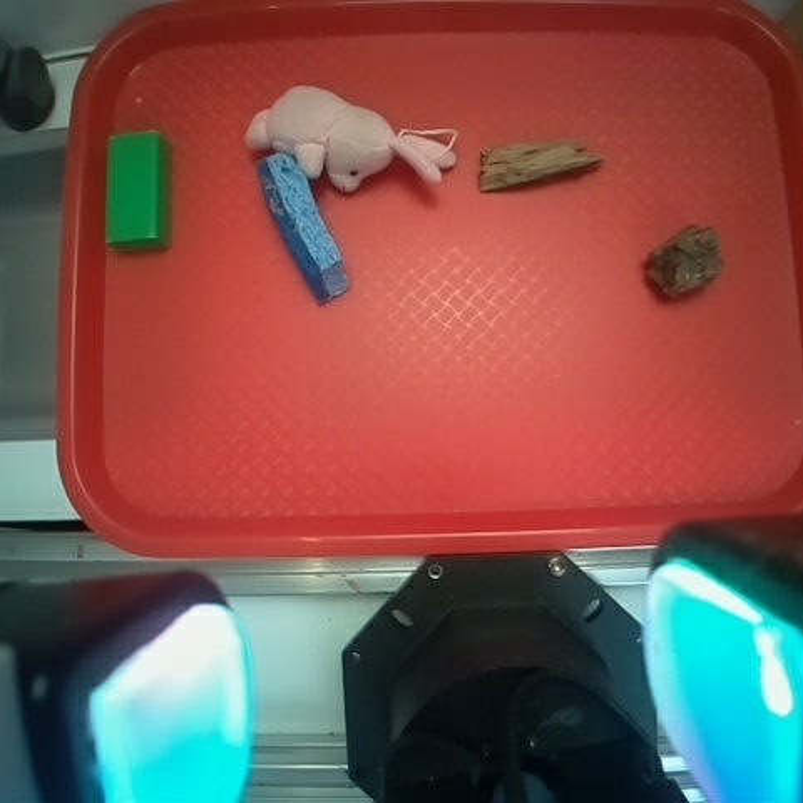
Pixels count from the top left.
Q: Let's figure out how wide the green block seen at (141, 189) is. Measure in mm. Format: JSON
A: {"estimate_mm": 36}
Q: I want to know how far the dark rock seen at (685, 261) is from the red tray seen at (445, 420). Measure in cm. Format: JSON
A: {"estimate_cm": 15.7}
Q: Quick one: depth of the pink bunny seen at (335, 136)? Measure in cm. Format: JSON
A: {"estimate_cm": 29.3}
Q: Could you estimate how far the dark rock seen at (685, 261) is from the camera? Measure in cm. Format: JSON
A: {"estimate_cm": 29.8}
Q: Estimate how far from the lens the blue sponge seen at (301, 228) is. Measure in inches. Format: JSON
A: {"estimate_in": 11.5}
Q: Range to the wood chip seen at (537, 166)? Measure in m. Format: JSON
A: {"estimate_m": 0.303}
